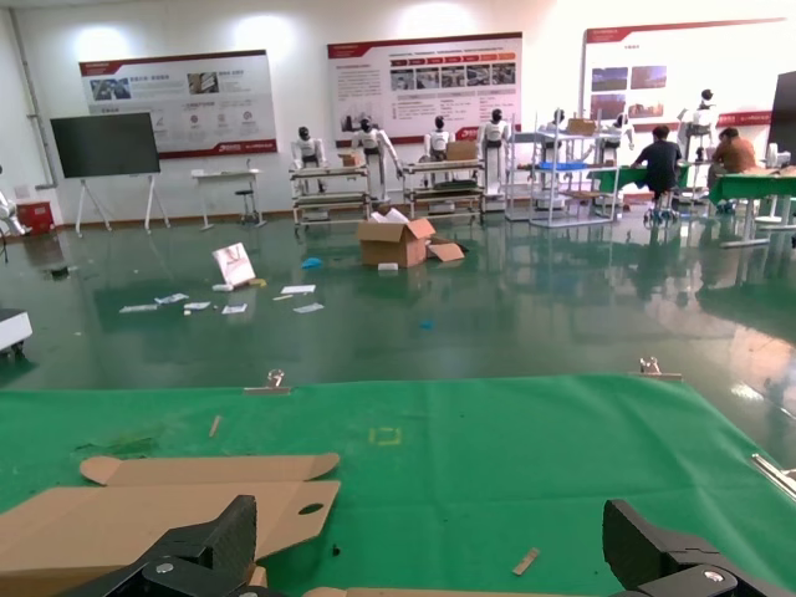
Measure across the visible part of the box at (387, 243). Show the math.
Actual size ≈ 58.7 cm
Endpoints: (361, 245), (426, 242)
Size in the image = sqrt((426 - 361)^2 + (245 - 242)^2) = 65 px
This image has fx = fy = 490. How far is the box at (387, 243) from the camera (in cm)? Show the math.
Depth = focal length * actual size / size in the image = 490 * 58.7 / 65 = 442.5 cm
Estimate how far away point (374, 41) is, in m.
6.370
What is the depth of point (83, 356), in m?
2.899
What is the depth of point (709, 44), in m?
6.193
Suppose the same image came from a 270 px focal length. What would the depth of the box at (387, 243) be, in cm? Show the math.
Depth = focal length * actual size / size in the image = 270 * 58.7 / 65 = 243.8 cm
